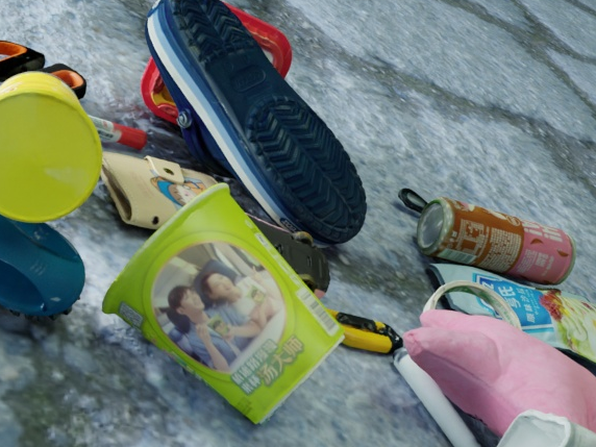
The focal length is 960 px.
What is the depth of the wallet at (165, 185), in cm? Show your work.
Endpoints: (102, 154), (216, 183)
True size ≈ 9.1 cm
Size in the image = √((216 − 102)² + (183 − 154)²) = 118 px
Distance = focal length × true size / size in the image = 960 × 9.1 / 118 = 74.0 cm
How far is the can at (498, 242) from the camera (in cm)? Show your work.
Endpoints: (400, 199), (574, 243)
True size ≈ 17.1 cm
Size in the image = √((574 − 400)² + (243 − 199)²) = 179 px
Distance = focal length × true size / size in the image = 960 × 17.1 / 179 = 91.7 cm
